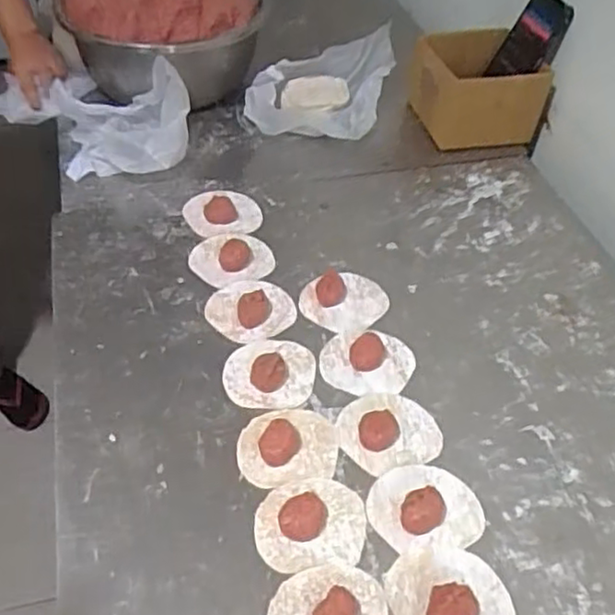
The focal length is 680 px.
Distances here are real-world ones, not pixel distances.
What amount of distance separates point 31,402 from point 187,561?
1.130 m

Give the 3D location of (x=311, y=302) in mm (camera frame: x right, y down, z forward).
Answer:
(4, -6, 696)

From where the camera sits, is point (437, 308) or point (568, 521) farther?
point (437, 308)

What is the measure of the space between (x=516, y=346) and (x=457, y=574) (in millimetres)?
245

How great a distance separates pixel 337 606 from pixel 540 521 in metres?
0.185

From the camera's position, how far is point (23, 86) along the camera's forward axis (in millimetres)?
918

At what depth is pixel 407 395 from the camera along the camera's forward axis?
633 millimetres

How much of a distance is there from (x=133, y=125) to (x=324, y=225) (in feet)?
1.031

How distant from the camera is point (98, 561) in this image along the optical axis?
20.21 inches

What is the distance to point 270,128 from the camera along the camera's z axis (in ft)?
2.891

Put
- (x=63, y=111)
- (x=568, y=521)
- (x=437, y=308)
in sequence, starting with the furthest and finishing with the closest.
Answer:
1. (x=63, y=111)
2. (x=437, y=308)
3. (x=568, y=521)

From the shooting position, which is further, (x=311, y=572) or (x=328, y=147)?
(x=328, y=147)

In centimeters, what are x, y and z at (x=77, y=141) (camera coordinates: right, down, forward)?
(-29.6, -21.4, 85.5)

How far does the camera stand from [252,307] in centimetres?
67.5

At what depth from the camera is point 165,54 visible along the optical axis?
84.4 cm

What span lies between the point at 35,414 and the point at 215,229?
3.157 ft

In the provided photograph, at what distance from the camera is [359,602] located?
0.504 metres

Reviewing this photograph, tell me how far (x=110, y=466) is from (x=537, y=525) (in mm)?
351

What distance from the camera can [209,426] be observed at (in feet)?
1.959

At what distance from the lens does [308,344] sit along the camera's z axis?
66.5cm

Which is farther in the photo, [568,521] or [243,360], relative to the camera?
[243,360]

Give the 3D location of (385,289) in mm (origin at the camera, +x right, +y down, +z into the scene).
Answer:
(81, -19, 723)

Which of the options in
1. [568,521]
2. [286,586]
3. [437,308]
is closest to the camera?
[286,586]
